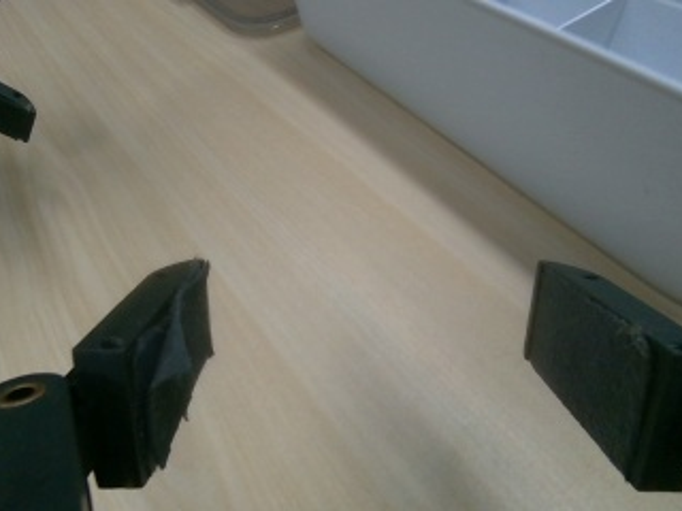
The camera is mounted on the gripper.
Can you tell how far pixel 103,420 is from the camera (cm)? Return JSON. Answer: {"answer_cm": 6.6}
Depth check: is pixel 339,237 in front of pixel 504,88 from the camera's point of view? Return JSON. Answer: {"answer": false}
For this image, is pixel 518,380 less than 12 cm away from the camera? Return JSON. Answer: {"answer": false}
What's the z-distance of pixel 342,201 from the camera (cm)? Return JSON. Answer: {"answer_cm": 22.0}
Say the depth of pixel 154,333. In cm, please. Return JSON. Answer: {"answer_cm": 7.1}
